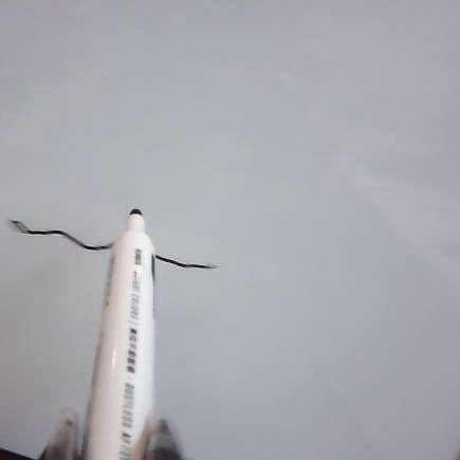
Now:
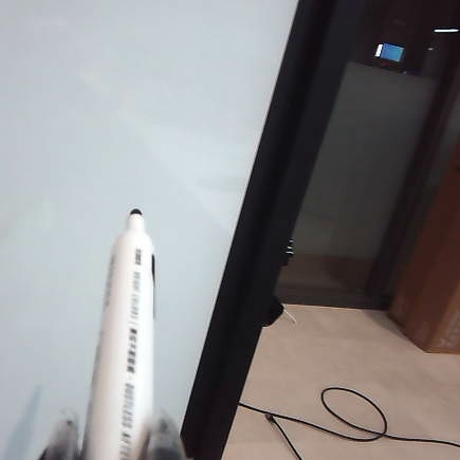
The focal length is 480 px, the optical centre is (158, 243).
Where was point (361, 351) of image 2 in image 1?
out of view
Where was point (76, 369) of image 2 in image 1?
[327, 434]
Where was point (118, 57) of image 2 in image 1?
[436, 126]
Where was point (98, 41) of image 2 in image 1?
[417, 111]
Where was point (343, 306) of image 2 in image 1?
out of view
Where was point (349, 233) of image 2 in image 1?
out of view
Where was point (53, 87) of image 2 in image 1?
[360, 153]
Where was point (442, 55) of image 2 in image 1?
out of view
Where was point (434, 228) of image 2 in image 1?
out of view
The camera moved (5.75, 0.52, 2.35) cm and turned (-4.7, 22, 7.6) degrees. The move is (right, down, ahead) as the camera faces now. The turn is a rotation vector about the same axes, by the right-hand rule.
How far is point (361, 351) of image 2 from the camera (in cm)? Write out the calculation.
In image 1: out of view, so can't triangulate
Estimated depth ≈ 222.0 cm
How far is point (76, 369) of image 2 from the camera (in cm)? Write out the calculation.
In image 1: (327, 434)
Lens distortion: small
Corrected for the turn = (327, 434) rotated by (4.7, -22, -7.6) degrees = (154, 369)
Parallax in x = 154 − 76 = 78 px
Pixels from centre = 154 − 158 = -4 px
Depth = (focal length × move right − pixels from centre × move ahead) ÷ parallax = (480 × 5.75 − (-4) × 2.35) ÷ 78 = (2760 − (-9.4)) ÷ 78 = 2769.4 ÷ 78 = 35.5 cm
